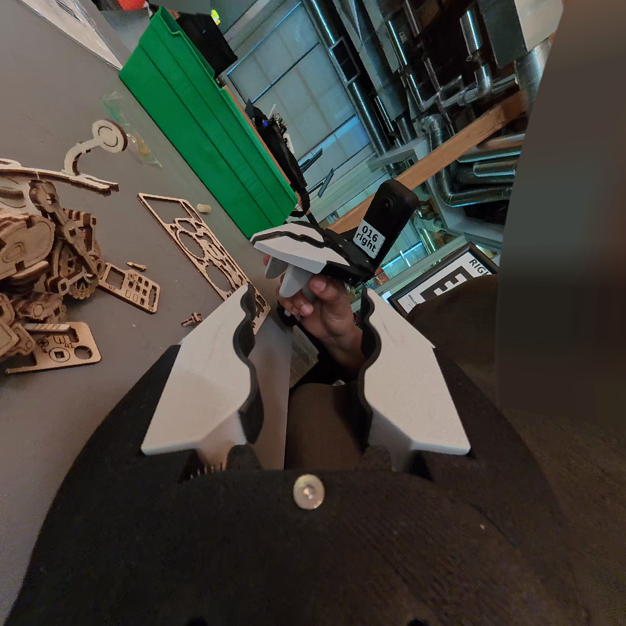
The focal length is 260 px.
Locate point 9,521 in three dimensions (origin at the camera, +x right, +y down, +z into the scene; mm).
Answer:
(-92, 63, 79)

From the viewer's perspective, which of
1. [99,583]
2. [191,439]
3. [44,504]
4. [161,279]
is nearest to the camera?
[99,583]

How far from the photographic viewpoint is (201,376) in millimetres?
79

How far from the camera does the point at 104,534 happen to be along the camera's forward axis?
0.048 meters

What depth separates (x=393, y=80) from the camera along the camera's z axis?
13.847ft

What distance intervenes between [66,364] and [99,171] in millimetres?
176

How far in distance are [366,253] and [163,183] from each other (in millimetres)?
245

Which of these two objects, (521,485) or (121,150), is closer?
(521,485)

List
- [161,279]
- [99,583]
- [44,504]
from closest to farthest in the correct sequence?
[99,583], [44,504], [161,279]

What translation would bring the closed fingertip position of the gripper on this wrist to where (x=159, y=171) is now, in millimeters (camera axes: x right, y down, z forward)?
(-177, -149, 150)

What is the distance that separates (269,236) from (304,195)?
4.977 feet

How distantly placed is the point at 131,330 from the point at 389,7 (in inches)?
202.01

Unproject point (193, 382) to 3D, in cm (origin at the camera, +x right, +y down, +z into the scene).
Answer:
(-3.5, 2.0, 7.7)

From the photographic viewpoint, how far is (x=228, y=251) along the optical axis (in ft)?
1.142

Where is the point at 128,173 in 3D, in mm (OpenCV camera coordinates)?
(-171, -129, 244)

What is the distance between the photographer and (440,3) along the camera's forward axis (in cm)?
277.5

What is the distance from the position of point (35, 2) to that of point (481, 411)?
0.517 meters

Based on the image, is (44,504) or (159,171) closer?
(44,504)

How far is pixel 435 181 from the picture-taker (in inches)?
151.54

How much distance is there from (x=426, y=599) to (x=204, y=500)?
0.128 feet

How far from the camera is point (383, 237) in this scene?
0.963 ft

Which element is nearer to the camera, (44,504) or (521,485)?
(521,485)

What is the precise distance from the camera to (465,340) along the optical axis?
0.280 meters

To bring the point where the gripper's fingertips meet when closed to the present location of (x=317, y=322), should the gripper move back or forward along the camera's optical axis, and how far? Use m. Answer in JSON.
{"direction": "forward", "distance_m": 0.189}

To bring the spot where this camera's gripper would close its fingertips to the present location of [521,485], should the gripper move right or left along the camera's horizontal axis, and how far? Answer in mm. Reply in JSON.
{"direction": "right", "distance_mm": 43}

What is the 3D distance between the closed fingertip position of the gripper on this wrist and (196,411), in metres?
0.098

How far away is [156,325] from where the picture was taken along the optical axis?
172 millimetres
